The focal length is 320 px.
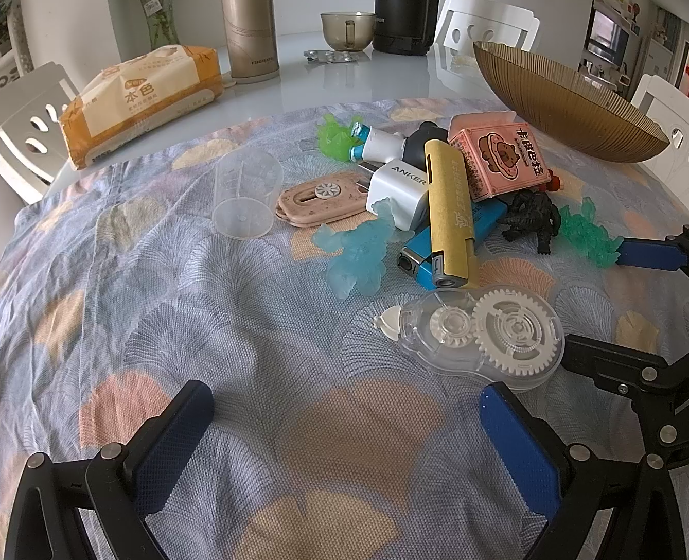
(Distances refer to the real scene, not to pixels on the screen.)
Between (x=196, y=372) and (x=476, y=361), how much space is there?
109 millimetres

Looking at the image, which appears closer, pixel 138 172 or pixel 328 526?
pixel 328 526

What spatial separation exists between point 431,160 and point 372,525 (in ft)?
0.518

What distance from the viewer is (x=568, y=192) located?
0.203 m

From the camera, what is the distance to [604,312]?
0.132 metres

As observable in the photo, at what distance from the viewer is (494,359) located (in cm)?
10.7

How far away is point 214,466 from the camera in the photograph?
9.2 centimetres

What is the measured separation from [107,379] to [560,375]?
20.4 centimetres

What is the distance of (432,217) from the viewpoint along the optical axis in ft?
0.444

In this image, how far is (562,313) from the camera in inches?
5.24

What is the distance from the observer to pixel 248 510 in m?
0.083

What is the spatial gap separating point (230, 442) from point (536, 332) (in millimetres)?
127

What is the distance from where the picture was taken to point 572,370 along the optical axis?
10.9 centimetres

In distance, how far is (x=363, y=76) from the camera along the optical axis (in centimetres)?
36.6

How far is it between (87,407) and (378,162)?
0.697 feet

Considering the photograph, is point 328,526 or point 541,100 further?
point 541,100

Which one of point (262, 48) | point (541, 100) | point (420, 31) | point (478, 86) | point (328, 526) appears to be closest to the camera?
point (328, 526)

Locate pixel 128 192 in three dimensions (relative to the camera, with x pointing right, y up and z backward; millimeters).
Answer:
(-165, 69, -195)

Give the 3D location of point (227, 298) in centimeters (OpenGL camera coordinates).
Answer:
(-5.3, -0.8, -13.7)

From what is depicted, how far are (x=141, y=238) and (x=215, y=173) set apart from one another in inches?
2.73

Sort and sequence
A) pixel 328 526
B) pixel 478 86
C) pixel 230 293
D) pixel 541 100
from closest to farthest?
1. pixel 328 526
2. pixel 230 293
3. pixel 541 100
4. pixel 478 86

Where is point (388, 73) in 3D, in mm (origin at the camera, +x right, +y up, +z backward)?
(63, 295, -380)

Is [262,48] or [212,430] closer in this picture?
[212,430]
